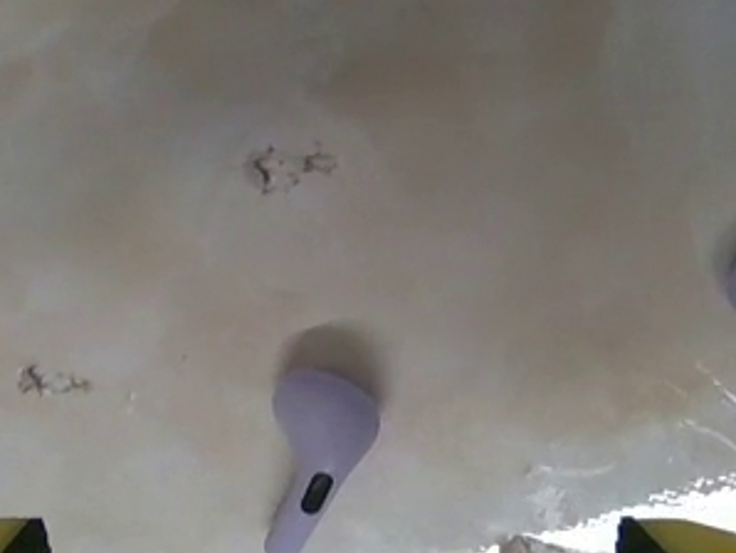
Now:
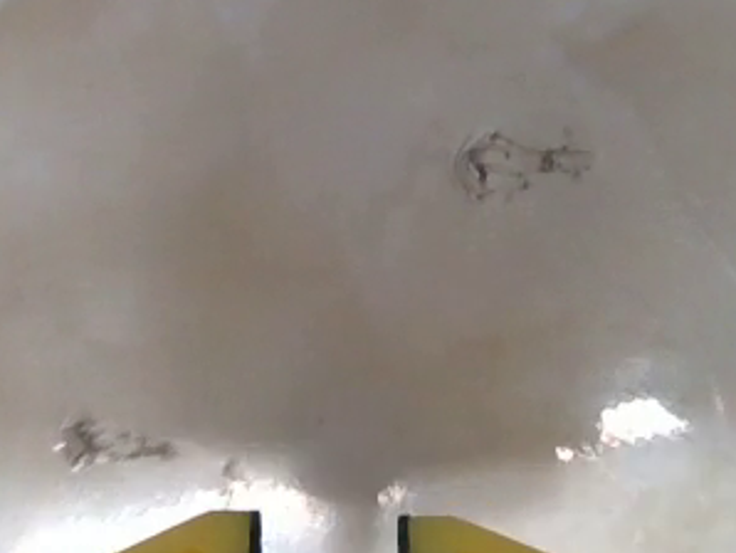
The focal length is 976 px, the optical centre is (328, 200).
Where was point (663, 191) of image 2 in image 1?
[387, 178]
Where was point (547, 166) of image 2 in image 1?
[308, 167]
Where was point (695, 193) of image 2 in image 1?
[410, 177]
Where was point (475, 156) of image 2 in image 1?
[259, 164]
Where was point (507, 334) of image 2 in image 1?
[299, 287]
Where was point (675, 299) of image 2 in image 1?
[410, 254]
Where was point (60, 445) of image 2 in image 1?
[19, 385]
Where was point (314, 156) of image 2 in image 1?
[158, 174]
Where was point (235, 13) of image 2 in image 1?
[99, 85]
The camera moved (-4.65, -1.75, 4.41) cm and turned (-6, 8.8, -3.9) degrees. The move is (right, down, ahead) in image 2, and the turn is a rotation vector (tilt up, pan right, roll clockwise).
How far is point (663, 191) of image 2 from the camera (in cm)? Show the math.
Match in image 1: (387, 178)
Lens distortion: small
With the camera's turn undone = (387, 178) rotated by (6, -8.8, 3.9) degrees = (242, 74)
Shift in x = 242 − 663 = -421 px
Pixels from centre = 242 − 328 = -86 px
Depth = (focal length × move right − pixels from centre × move ahead) / shift = (976 × (-4.65) − (-86) × 4.41) / (-421) = (-4538.4 − (-379.26)) / (-421) = -4159.14 / (-421) = 9.9 cm
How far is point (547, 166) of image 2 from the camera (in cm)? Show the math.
Match in image 1: (308, 167)
Lens distortion: small
With the camera's turn undone = (308, 167) rotated by (6, -8.8, 3.9) degrees = (161, 56)
Shift in x = 161 − 547 = -386 px
Pixels from centre = 161 − 328 = -167 px
Depth = (focal length × move right − pixels from centre × move ahead) / shift = (976 × (-4.65) − (-167) × 4.41) / (-386) = (-4538.4 − (-736.47)) / (-386) = -3801.93 / (-386) = 9.8 cm
